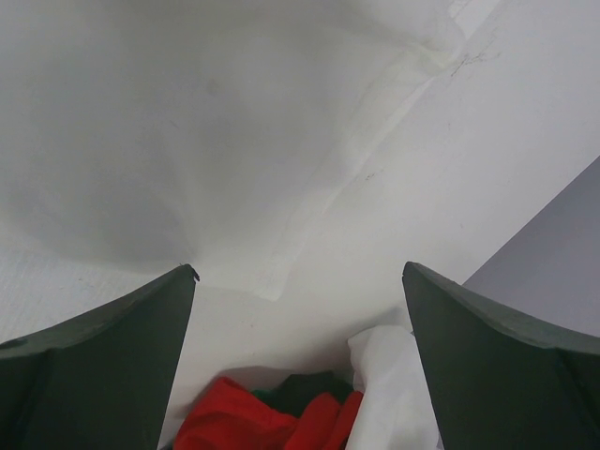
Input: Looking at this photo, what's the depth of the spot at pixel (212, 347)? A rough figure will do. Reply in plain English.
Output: The spot at pixel (212, 347) lies at roughly 231 millimeters from the camera.
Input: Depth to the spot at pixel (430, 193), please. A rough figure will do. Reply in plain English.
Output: Measured from the camera, the spot at pixel (430, 193) is 227 millimeters away.
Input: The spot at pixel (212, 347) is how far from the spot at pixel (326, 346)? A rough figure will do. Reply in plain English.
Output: The segment joining the spot at pixel (326, 346) and the spot at pixel (212, 347) has a length of 104 millimeters.
